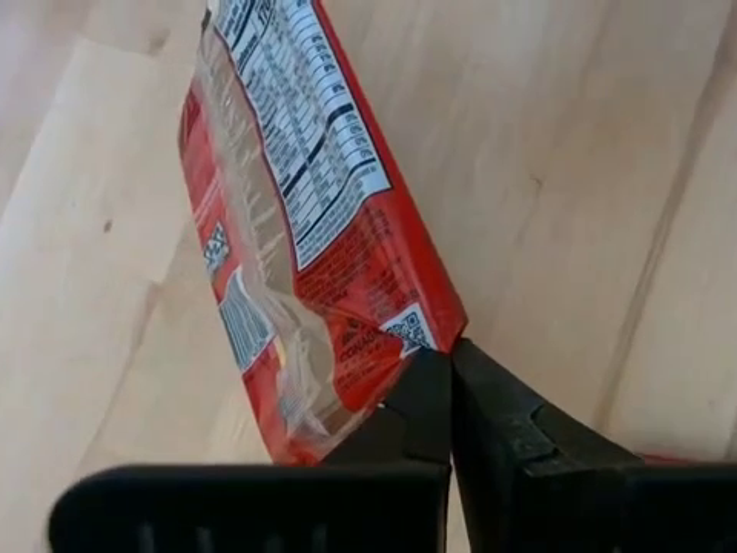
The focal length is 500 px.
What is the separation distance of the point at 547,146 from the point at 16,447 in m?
0.27

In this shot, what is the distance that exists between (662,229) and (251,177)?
155 mm

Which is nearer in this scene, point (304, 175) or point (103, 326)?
point (304, 175)

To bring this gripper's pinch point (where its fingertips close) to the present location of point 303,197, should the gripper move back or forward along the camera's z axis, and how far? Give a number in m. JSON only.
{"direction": "forward", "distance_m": 0.031}

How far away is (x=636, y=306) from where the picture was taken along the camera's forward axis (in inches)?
7.32

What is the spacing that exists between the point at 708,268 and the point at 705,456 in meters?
0.07

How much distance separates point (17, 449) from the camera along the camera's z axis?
0.24 m

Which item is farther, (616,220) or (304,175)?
(616,220)

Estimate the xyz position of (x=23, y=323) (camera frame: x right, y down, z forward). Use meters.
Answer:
(-0.163, 0.022, 0.246)

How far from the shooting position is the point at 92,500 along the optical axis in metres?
0.04

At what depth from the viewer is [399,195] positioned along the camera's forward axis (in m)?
0.12

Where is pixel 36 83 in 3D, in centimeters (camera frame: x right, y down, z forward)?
(-16.6, -9.7, 26.1)

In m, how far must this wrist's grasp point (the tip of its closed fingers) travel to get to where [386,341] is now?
0.02

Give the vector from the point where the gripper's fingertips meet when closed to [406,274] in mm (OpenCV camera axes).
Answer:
(-9, -21, 3)

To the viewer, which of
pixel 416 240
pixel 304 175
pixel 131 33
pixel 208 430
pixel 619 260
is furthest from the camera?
pixel 131 33

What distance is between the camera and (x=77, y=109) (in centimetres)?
25.3

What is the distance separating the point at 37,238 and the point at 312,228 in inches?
7.20

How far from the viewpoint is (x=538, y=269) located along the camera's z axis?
0.20 meters

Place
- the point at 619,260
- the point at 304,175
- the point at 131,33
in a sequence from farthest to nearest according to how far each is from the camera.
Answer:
the point at 131,33
the point at 619,260
the point at 304,175

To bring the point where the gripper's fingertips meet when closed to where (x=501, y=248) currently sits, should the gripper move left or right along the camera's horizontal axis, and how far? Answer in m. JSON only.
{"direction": "right", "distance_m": 0.037}

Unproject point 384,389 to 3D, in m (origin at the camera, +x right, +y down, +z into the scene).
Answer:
(0.004, 0.027, 0.119)

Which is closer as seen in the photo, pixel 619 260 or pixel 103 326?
pixel 619 260

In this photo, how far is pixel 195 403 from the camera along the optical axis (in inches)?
8.72

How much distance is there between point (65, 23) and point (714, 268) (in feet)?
1.06

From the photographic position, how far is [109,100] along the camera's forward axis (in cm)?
25.0

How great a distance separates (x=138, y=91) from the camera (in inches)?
9.73

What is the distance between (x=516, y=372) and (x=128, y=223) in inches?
7.39
